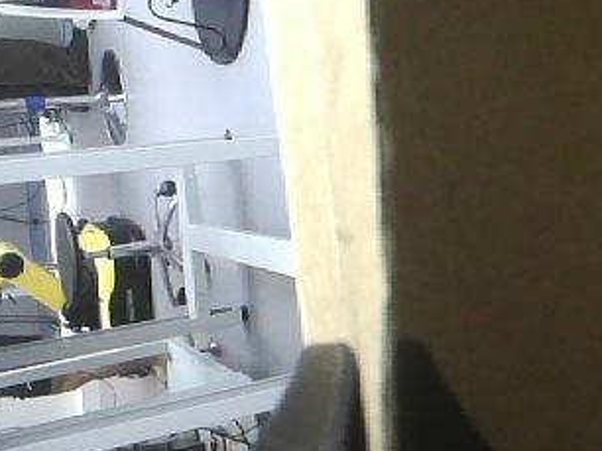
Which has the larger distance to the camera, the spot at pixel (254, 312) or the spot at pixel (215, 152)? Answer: I'd go with the spot at pixel (254, 312).
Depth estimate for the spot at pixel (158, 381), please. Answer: Looks like 2.82 metres.
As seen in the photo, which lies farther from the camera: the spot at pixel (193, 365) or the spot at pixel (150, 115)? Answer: The more distant is the spot at pixel (150, 115).
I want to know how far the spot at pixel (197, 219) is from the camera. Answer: I'd say 2.59 metres.
